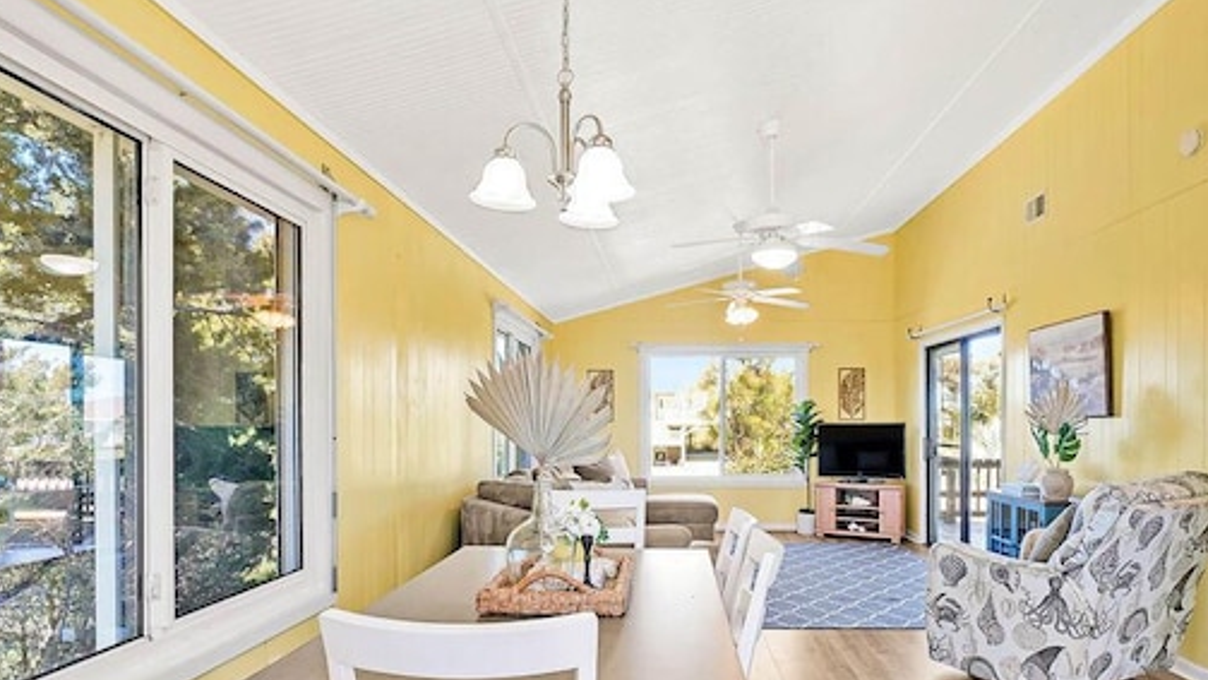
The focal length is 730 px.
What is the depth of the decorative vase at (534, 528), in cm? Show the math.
Edges: (554, 471), (512, 574)
True size ~ 31.2 cm
Size in pixels = sqrt((554 - 512)**2 + (574 - 471)**2) = 111 px
Distance from the camera = focal length * true size / size in pixels = 730 * 31.2 / 111 = 205.2 cm
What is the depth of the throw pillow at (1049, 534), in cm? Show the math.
Edges: (1076, 504), (1021, 560)
True size ~ 37.1 cm
Size in pixels = sqrt((1076 - 1021)**2 + (560 - 504)**2) = 78 px
Distance from the camera = focal length * true size / size in pixels = 730 * 37.1 / 78 = 347.2 cm
